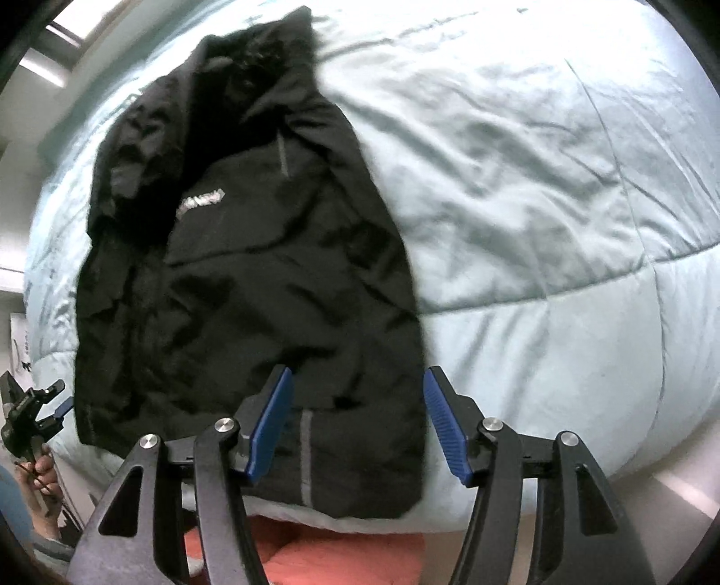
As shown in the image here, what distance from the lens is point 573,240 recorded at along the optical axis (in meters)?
0.17

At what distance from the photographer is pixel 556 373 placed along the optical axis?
0.16 metres

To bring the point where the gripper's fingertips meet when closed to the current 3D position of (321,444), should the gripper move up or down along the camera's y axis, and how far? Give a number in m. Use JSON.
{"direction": "down", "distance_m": 0.063}

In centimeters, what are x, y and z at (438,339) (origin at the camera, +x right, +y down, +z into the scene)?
(5.4, 2.8, 18.7)

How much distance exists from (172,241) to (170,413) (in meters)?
0.19

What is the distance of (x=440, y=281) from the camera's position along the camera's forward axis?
19.1 cm

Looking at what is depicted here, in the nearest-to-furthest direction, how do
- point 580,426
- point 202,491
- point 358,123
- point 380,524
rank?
point 202,491, point 580,426, point 380,524, point 358,123

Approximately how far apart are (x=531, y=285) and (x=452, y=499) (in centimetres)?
16.6

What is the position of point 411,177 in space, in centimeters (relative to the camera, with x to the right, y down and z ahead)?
(4.0, -9.5, 19.9)

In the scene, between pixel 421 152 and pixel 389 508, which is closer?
pixel 389 508

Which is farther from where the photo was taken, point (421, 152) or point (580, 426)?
point (421, 152)

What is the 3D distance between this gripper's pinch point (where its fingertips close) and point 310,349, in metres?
0.08

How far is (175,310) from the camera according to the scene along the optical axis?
0.23m

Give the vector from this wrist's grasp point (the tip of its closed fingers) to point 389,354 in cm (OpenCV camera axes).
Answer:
(1.9, 0.1, 5.6)

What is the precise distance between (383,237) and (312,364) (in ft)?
0.34

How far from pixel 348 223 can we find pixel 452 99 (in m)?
0.16

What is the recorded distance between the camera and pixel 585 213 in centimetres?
16.6

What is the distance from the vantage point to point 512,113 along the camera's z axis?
182 millimetres

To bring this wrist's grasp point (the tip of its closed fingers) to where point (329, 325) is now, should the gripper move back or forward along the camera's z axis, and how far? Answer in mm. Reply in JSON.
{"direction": "forward", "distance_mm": 68}

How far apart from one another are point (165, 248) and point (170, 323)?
0.300 feet

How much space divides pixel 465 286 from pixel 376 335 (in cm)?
7.1

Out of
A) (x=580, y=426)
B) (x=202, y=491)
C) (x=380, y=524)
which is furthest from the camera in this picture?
(x=380, y=524)

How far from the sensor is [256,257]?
216 mm

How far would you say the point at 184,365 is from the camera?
0.22 meters

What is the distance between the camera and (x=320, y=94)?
222 millimetres

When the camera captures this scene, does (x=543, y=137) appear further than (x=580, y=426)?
Yes

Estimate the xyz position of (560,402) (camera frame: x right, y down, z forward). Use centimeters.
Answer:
(14.1, 7.3, 15.0)
